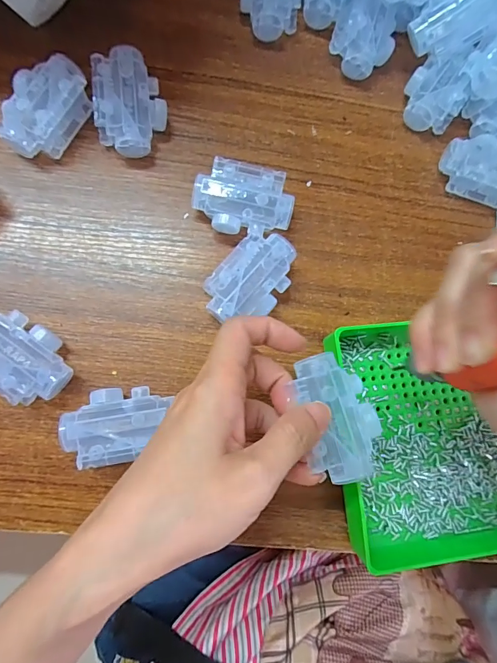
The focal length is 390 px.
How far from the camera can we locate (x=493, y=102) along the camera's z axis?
0.979ft

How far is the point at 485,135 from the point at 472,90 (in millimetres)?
34

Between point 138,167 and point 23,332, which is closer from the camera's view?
point 23,332

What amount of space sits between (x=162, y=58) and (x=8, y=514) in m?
0.342

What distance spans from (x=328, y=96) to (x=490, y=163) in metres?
0.134

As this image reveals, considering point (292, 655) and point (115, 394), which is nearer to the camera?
point (115, 394)

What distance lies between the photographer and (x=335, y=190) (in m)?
0.305

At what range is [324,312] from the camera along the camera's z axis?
29.1 cm

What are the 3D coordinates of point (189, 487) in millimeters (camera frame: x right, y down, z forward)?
(-24, 63, 159)

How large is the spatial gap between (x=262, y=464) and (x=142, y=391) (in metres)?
0.115

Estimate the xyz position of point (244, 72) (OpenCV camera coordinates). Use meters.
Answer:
(-0.003, -0.204, 0.309)

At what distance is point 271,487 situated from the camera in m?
0.169

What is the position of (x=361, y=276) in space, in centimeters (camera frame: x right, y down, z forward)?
(8.6, -4.2, 29.8)

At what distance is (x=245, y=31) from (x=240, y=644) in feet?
1.599

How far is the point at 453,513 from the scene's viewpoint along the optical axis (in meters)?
0.265

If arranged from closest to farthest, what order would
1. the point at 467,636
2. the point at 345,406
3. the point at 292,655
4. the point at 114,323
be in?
the point at 345,406 → the point at 114,323 → the point at 292,655 → the point at 467,636

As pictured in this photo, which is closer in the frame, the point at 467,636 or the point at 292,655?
the point at 292,655

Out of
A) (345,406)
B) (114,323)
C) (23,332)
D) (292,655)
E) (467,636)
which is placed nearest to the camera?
(345,406)

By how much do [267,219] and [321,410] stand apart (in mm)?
140

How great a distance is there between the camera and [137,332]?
274 mm

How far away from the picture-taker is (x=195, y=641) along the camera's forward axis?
0.309 metres

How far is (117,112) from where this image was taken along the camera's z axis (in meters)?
0.266

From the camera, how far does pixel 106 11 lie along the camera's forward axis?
0.302 metres
